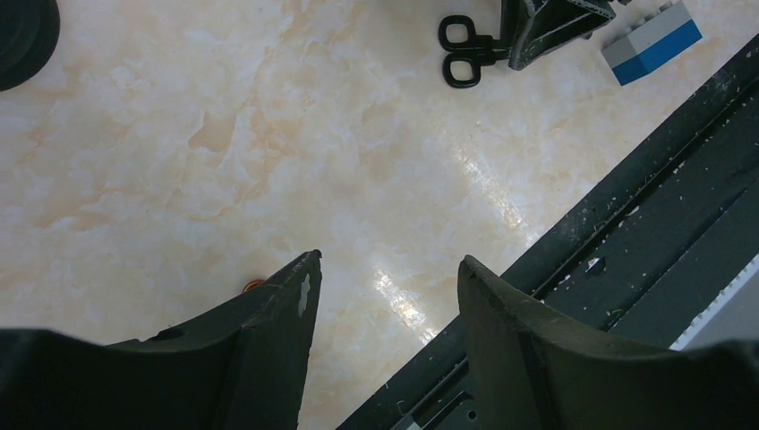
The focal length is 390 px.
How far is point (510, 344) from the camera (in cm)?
8.3
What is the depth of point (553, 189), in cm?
34.5
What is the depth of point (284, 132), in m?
0.311
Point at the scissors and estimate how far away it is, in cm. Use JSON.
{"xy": [481, 51], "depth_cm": 33.4}
